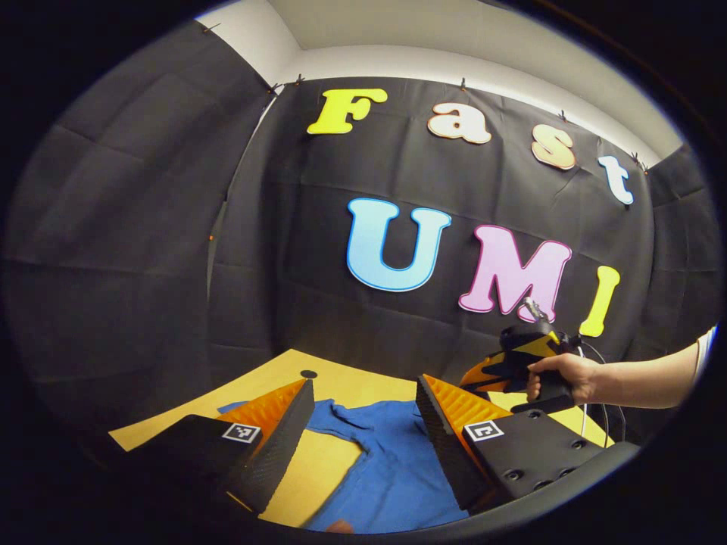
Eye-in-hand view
the spot at (176,297) depth from viewpoint: 655 millimeters
camera depth of the spot at (478,275): 725 millimeters
distant one of the spot at (330,308), the spot at (467,200): the spot at (330,308)
